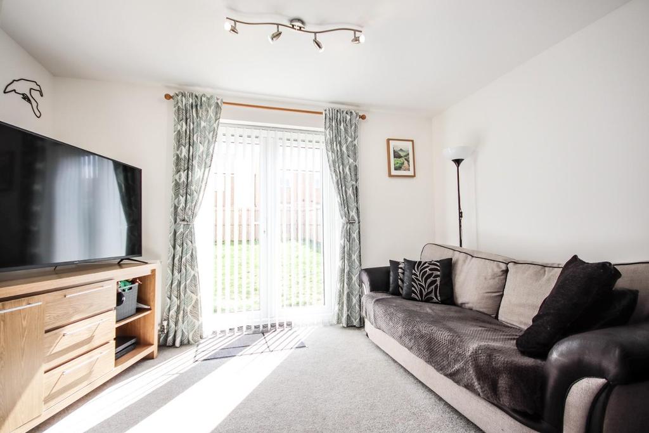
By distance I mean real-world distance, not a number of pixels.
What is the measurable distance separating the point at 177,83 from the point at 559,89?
132 inches

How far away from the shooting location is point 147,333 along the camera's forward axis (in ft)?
8.18

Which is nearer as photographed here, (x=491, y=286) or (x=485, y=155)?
(x=491, y=286)

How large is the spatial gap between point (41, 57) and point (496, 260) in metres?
4.03

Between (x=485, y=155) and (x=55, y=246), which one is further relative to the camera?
(x=485, y=155)

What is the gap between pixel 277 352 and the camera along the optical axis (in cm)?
262

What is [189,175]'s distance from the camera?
2.89 metres

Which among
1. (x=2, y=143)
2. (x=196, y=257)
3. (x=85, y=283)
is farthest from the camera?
(x=196, y=257)

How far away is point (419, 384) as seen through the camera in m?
2.03

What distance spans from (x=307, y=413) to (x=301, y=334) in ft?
4.36

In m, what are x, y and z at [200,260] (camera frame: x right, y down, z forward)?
(-1.26, 0.45, 3.00)

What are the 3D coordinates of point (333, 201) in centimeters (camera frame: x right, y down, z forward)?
(10, -18, 347)

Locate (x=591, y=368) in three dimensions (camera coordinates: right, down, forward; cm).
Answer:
(99, 56, 109)

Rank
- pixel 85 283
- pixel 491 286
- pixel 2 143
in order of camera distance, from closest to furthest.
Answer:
1. pixel 2 143
2. pixel 85 283
3. pixel 491 286

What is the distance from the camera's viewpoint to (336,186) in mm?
3322

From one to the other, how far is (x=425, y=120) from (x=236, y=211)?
104 inches

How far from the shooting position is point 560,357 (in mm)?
1196

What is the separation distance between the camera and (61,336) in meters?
1.70

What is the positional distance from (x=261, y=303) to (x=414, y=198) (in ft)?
7.33

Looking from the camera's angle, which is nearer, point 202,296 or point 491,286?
point 491,286

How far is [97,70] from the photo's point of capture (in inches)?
103

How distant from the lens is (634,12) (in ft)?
6.05

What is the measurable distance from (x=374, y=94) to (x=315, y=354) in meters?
2.66
